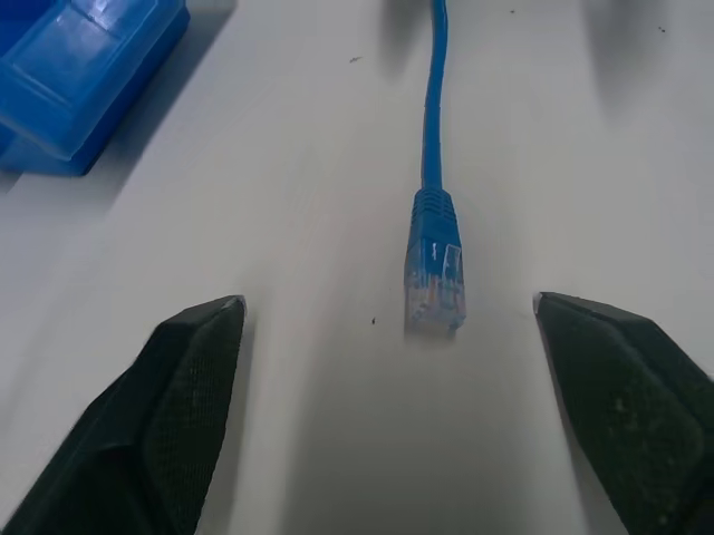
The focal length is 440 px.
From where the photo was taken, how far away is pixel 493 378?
3.80 inches

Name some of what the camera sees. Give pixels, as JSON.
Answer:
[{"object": "blue cable", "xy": [432, 124]}]

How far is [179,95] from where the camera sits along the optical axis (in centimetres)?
16.9

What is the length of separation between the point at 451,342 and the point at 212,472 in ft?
0.185

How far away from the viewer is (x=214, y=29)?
18.9 centimetres

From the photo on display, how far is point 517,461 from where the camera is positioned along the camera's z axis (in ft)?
0.287

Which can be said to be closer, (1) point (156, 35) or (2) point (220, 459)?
(2) point (220, 459)

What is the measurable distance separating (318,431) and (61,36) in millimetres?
139

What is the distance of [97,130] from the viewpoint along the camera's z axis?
0.153 m

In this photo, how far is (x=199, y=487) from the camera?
73 millimetres

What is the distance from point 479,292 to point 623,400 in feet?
0.139

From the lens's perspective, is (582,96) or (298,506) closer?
(298,506)

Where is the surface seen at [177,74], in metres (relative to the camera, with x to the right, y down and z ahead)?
(-0.073, -0.079, 0.177)

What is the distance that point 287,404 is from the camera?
101 mm

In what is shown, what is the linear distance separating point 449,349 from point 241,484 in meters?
0.054

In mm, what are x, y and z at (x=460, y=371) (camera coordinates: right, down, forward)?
(23, 23, 98)

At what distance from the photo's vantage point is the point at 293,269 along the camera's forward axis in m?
0.119

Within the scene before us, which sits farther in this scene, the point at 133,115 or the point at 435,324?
the point at 133,115
